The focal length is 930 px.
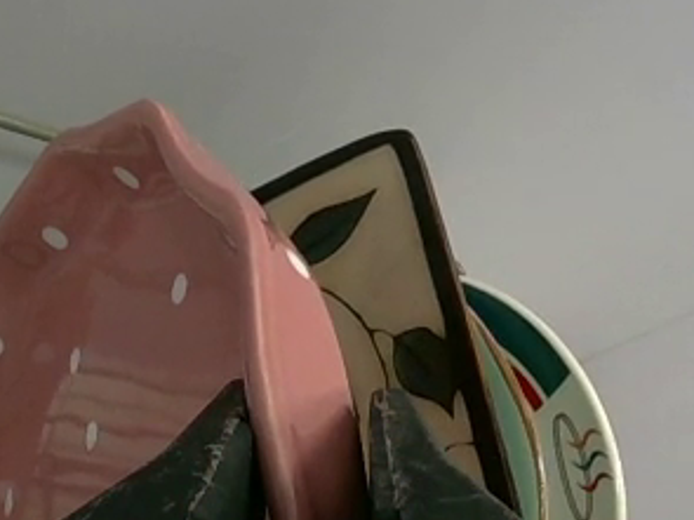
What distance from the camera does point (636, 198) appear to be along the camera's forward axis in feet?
1.584

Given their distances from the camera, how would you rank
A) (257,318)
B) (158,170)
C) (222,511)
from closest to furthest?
1. (222,511)
2. (257,318)
3. (158,170)

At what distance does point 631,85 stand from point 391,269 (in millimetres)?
174

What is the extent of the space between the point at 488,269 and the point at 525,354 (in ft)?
0.574

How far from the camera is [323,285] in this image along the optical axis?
27.0cm

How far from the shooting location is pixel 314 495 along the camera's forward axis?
0.128 m

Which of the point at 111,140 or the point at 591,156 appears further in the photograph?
the point at 591,156

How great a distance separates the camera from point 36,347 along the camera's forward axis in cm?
24.1

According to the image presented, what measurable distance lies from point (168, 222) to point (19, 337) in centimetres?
6.6

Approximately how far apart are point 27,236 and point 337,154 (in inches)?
3.54

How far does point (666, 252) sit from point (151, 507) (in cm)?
52.5

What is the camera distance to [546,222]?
0.482 metres

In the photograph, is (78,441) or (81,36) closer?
(78,441)

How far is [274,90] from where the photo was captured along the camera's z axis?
1.055 feet

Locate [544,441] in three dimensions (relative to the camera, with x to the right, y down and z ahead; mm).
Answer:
(75, 69, 349)

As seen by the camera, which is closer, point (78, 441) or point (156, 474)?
point (156, 474)

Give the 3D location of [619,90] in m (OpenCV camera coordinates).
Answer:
(0.111, -0.068, 0.376)

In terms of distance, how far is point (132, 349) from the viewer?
0.710ft

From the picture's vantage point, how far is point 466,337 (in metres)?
0.232

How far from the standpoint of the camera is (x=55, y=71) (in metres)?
0.286

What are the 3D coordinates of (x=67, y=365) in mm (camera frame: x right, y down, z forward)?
(-71, 27, 234)

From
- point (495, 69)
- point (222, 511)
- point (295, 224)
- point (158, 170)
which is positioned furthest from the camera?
point (495, 69)

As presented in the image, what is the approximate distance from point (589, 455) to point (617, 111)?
15.1 cm
